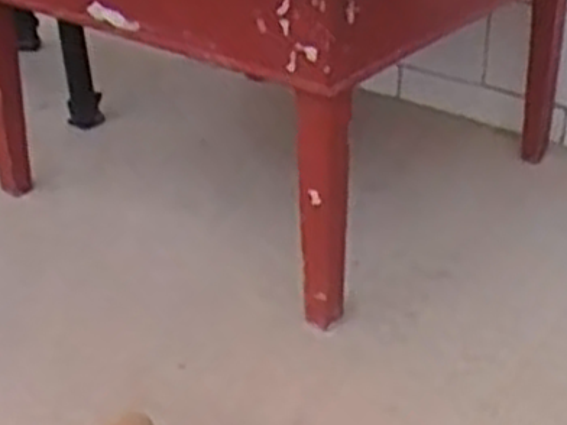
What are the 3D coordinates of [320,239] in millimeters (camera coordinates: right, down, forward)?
(38, 28, 1138)

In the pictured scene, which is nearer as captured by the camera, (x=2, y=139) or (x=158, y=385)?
(x=158, y=385)

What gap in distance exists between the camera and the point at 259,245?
4.486ft

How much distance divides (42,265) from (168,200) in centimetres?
21.2

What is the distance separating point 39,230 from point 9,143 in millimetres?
168

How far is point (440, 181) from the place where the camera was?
1474 millimetres

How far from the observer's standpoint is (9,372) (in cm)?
111.5

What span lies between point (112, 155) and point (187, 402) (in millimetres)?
602

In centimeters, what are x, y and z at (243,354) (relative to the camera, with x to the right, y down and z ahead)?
(-4.1, 14.7, 114.3)

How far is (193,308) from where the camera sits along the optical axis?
121.4 centimetres

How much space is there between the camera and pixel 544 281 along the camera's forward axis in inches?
50.33

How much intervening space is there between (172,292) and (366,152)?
39.8cm

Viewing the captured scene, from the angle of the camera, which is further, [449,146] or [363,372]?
[449,146]

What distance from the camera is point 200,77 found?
1711mm

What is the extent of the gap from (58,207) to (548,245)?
2.047ft

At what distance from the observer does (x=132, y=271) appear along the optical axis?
51.22 inches

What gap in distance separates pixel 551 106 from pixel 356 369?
543 millimetres

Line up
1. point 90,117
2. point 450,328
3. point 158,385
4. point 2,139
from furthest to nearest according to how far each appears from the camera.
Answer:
point 90,117
point 2,139
point 450,328
point 158,385

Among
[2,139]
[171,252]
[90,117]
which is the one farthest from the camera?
[90,117]

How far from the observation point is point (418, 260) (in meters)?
1.29

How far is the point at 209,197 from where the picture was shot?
145.2 cm

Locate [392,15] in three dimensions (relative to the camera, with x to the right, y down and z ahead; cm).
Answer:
(11.0, -19.8, 109.0)

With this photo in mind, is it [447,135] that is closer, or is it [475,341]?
[475,341]
